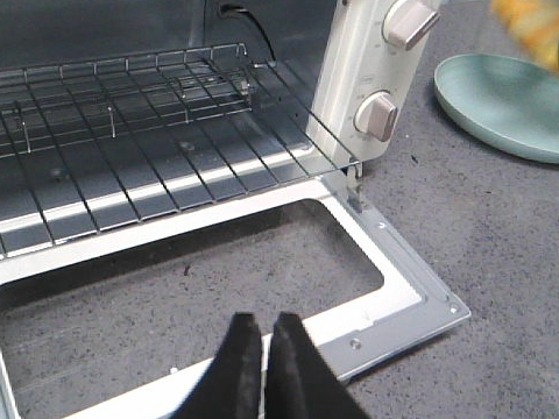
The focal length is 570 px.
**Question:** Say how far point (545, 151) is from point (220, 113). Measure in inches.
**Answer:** Roughly 11.8 inches in a straight line.

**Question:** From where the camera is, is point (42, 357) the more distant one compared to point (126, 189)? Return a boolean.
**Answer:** False

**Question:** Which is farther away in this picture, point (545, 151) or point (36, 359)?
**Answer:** Looks like point (545, 151).

